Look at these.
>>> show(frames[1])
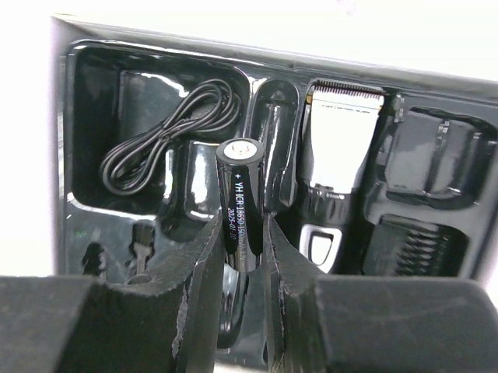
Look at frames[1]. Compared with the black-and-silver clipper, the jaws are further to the left in the image.
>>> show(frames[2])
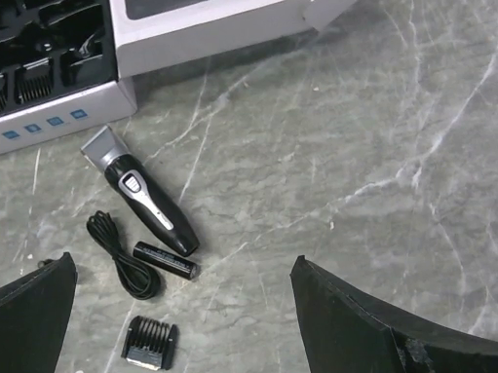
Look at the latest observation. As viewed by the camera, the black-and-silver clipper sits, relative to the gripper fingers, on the left.
